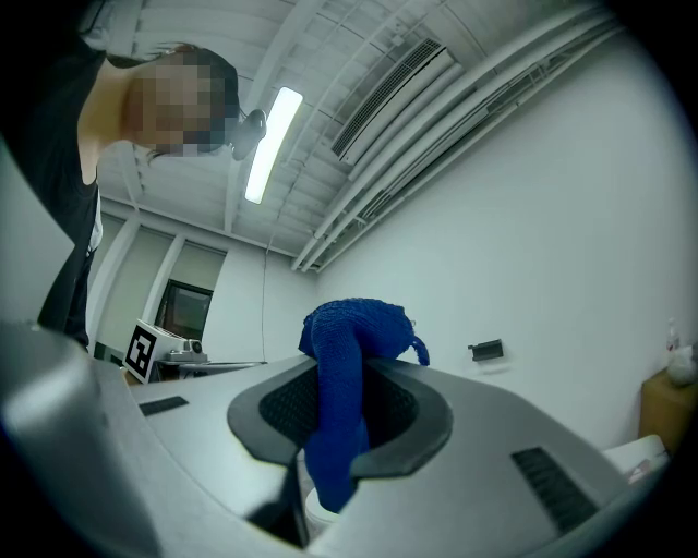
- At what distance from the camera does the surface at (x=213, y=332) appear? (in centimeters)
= 166.1
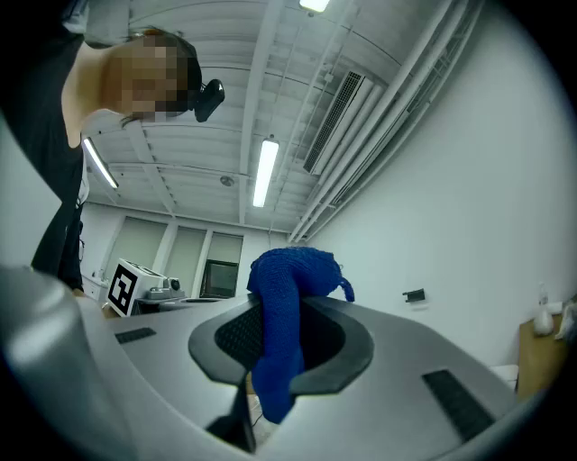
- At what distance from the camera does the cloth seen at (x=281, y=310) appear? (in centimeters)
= 7.8
